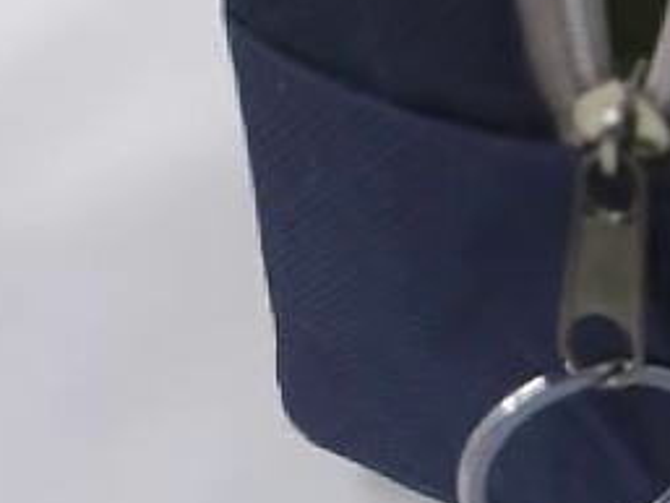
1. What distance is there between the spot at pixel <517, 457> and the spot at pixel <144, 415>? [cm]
9.8 centimetres
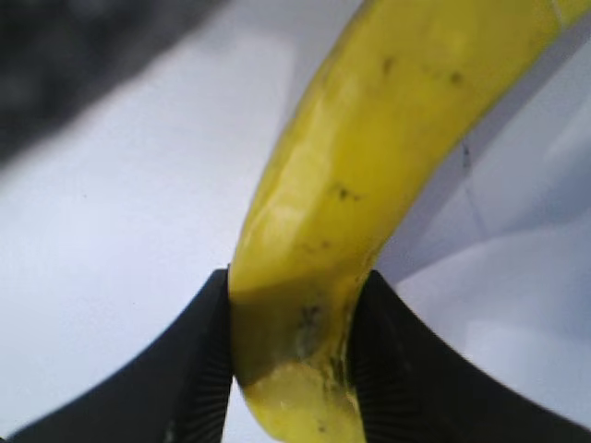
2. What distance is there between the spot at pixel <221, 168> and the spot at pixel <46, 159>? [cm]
6.3 centimetres
